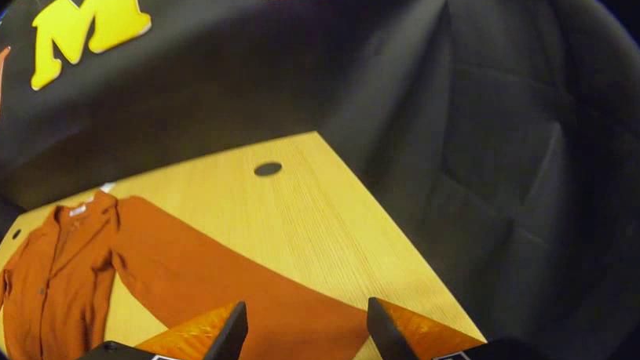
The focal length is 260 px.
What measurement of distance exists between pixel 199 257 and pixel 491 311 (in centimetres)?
74.7

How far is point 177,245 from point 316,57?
0.480m

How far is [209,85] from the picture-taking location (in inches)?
17.73

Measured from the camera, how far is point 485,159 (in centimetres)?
51.5

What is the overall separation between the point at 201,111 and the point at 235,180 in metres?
0.199

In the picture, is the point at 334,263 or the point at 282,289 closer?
the point at 282,289

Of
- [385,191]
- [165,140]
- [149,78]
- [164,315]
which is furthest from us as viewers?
[385,191]

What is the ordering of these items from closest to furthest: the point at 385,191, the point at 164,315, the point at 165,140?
the point at 164,315, the point at 165,140, the point at 385,191

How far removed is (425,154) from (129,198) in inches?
28.81

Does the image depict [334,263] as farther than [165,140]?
No

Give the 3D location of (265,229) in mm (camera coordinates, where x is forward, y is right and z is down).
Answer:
(319, -71, 73)

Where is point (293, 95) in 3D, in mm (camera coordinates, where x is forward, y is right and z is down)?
(530, -57, -214)

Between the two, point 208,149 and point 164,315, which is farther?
point 208,149

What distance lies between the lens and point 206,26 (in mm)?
361

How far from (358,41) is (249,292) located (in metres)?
0.564

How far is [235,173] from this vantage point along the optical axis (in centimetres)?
46.6

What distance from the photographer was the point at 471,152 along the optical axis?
55.0 cm

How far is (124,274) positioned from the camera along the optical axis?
237mm

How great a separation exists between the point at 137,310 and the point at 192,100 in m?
0.450

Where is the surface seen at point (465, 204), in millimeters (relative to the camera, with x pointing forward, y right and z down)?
(598, 393, 68)

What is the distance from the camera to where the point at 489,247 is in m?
0.529

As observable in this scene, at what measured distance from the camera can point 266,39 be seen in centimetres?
42.4

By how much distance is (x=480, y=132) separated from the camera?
509 mm
